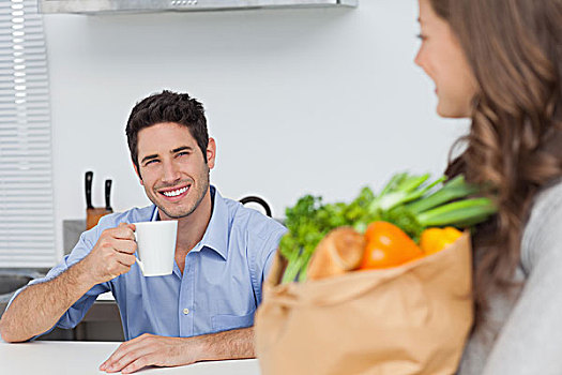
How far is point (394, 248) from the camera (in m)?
1.779
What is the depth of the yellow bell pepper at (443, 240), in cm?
181.5
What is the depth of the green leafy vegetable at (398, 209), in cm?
184.2
